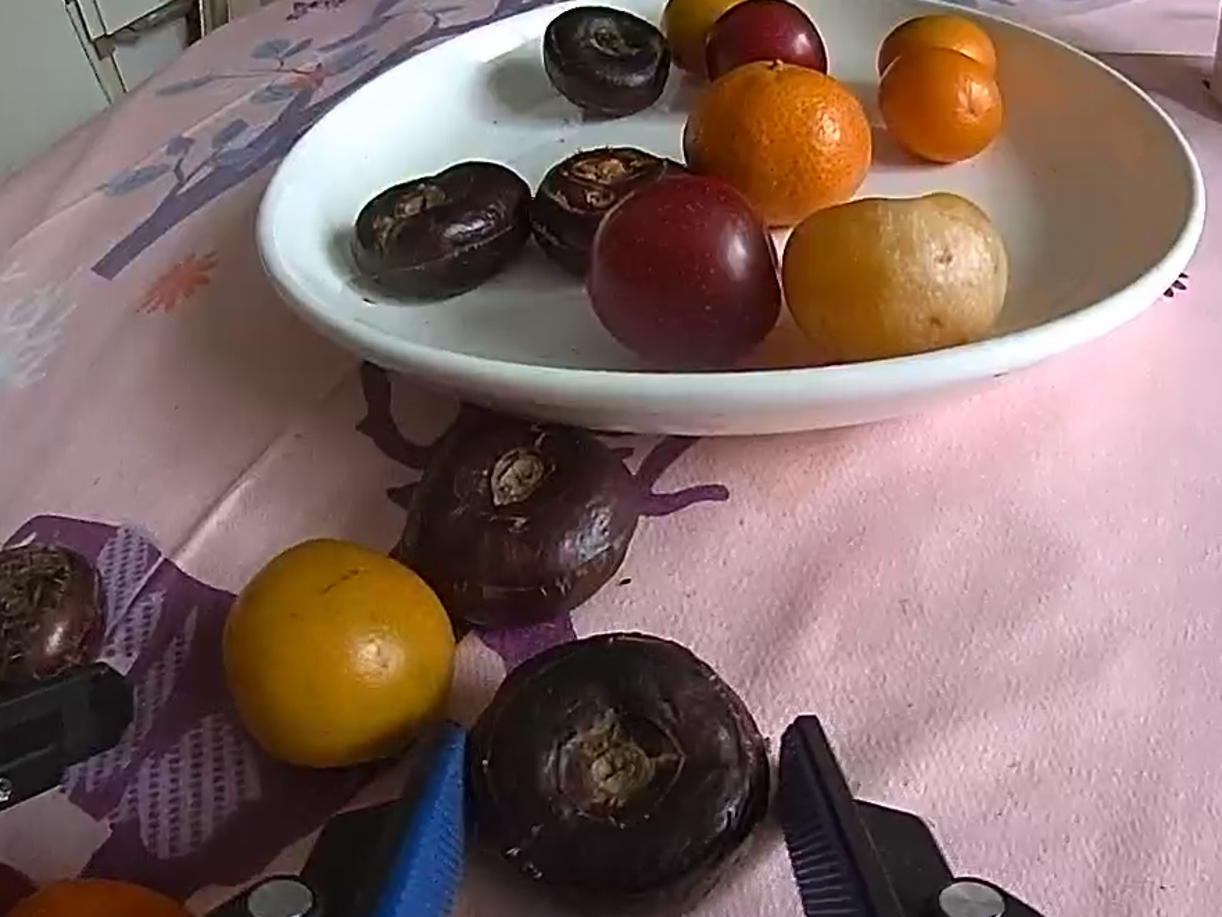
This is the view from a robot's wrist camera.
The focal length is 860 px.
If a tool sweeps the orange @ 781,133 rightward in the camera image, does the orange @ 781,133 get closer to the yellow fruit @ 334,641?
Answer: no
After rotating the image 180 degrees, is the dark fruit @ 620,772 on the left or right of the yellow fruit @ 334,641?
Answer: left
For which would a laser rangefinder at the camera measure a longer light flight time: the dark fruit @ 620,772 or the orange @ 781,133?
Answer: the orange
Would you need to subtract from the smooth white oval plate @ 1090,183's x-coordinate to reach the centre's x?
Answer: yes
Would the part of the smooth white oval plate @ 1090,183 be in the half of this photo touching the neighbouring image if the neighbour went on the left?
Answer: no
